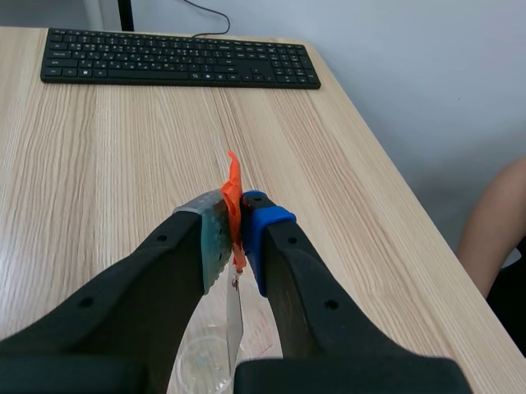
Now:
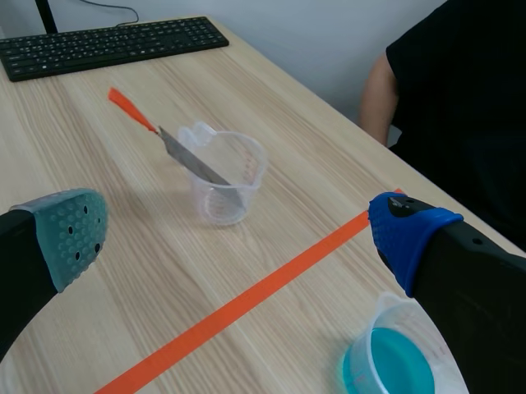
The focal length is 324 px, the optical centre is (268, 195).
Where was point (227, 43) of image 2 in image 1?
[317, 87]
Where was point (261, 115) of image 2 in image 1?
[324, 208]
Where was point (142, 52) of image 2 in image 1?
[207, 76]
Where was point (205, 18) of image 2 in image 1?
[302, 47]
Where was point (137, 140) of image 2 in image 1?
[141, 205]
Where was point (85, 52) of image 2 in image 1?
[140, 62]
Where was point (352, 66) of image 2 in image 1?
[476, 148]
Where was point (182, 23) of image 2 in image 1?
[272, 48]
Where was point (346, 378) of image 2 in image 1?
out of view
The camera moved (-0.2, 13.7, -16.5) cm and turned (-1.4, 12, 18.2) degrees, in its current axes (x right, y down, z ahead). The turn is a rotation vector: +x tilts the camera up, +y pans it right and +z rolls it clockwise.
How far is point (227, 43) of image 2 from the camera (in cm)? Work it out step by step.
Same point in image 1: (317, 87)
Lens distortion: small
Corrected for the turn = (317, 87) rotated by (1.4, -12, -18.2) degrees = (212, 79)
Parallax in y = 79 - 43 = 36 px
Pixels from centre = 79 - 195 = -116 px
Depth = (focal length * move down - pixels from centre * move ahead) / parallax = (324 * 13.7 - (-116) * (-16.5)) / 36 = (4438.8 - 1914) / 36 = 2524.8 / 36 = 70.1 cm
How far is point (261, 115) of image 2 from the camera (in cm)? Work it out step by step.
Same point in image 1: (324, 208)
Lens distortion: small
Corrected for the turn = (324, 208) rotated by (1.4, -12, -18.2) degrees = (257, 193)
Parallax in y = 193 - 115 = 78 px
Pixels from centre = 193 - 195 = -2 px
Depth = (focal length * move down - pixels from centre * move ahead) / parallax = (324 * 13.7 - (-2) * (-16.5)) / 78 = (4438.8 - 33) / 78 = 4405.8 / 78 = 56.5 cm
